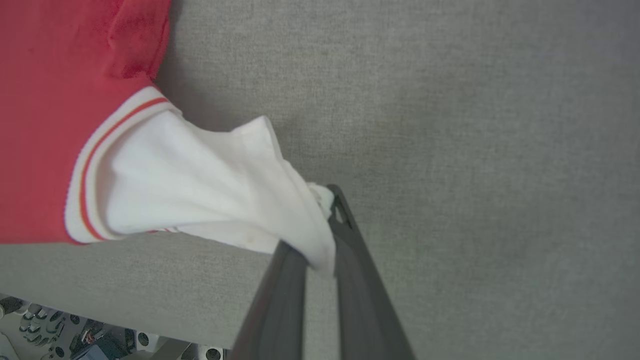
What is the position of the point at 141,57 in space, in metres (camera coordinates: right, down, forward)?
(-0.105, -0.070, 0.140)

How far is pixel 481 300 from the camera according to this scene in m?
0.151

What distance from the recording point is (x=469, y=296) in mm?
152

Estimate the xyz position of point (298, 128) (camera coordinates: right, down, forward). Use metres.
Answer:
(-0.013, -0.030, 0.149)

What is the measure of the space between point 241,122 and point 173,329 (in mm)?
170

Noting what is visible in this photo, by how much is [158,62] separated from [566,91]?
0.246m

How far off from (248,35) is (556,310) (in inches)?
10.17

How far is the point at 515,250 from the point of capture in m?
0.146

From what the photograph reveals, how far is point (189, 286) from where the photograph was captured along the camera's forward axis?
0.571ft

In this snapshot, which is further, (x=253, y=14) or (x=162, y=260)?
(x=162, y=260)

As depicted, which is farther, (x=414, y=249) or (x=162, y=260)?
(x=162, y=260)

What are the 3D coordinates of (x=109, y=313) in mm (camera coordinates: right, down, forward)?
(-172, 112, 191)

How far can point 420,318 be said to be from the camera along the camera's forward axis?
15.7 cm

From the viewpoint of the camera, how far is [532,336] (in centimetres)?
15.1

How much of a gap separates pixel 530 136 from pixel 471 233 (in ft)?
0.216

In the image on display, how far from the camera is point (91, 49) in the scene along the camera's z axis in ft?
0.450

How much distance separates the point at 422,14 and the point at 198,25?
134 millimetres

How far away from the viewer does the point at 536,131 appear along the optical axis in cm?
13.8

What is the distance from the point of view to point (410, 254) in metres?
0.153

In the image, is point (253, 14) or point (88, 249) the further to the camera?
point (88, 249)

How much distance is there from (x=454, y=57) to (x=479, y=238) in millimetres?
109
